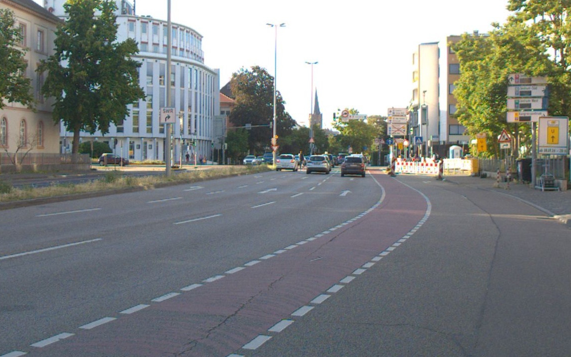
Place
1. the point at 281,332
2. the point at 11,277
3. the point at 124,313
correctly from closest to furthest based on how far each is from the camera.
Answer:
the point at 281,332 < the point at 124,313 < the point at 11,277

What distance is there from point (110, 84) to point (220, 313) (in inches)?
2404

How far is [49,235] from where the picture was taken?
13923 mm

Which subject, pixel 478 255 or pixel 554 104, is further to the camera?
pixel 554 104

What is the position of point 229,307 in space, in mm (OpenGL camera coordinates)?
(-555, -1208, -7998)

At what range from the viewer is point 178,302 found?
27.0ft

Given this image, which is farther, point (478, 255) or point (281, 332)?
point (478, 255)

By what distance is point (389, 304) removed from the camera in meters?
8.49

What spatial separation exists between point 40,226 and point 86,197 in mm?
8624

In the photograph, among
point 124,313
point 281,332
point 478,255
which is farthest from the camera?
point 478,255

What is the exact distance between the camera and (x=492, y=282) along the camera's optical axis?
10.2 meters

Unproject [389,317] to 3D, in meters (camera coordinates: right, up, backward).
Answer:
(0.99, -1.26, -7.86)

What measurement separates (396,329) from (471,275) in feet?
12.0

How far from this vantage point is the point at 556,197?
30480 mm

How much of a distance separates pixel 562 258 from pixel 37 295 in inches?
313

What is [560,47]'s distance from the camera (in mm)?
40727

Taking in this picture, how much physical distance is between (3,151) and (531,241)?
5341 cm

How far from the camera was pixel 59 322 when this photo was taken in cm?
714

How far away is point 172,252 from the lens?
11978 millimetres

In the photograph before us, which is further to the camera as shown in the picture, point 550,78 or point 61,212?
point 550,78

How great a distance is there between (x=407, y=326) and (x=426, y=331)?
0.17 meters

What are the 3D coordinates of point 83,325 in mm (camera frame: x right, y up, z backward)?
(-1757, -1214, -6987)

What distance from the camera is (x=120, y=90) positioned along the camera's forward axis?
6726 cm
